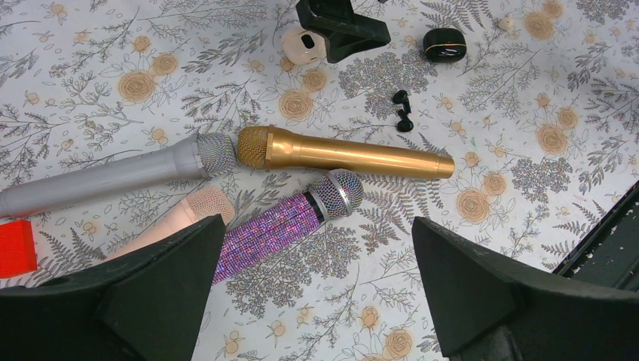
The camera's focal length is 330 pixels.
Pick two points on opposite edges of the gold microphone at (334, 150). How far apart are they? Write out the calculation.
Actual size ≈ 21.9 cm
Endpoints: (238, 146), (441, 156)
Apparent size = sqrt((441 - 238)^2 + (156 - 146)^2) = 203 px
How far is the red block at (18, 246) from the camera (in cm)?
31.2
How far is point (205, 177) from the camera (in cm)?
32.2
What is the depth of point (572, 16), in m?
0.46
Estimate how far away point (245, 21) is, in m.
0.40
